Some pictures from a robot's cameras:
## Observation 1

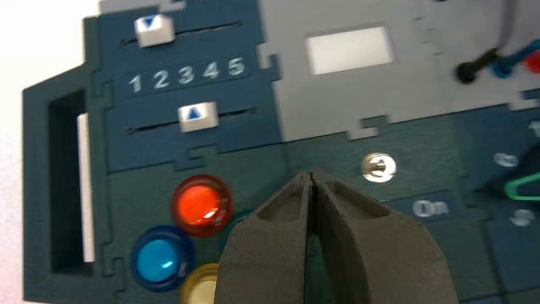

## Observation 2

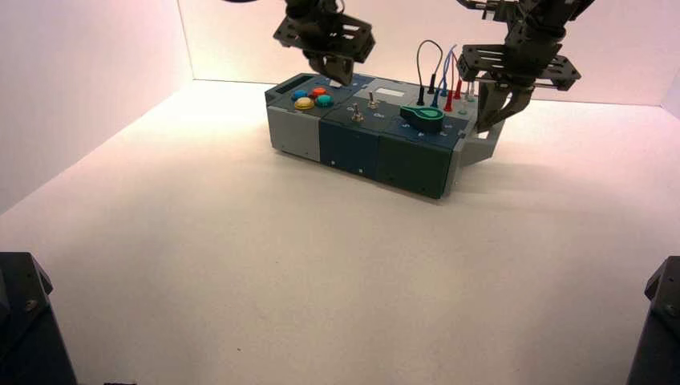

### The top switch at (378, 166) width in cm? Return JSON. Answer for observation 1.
{"value_cm": 2.0}

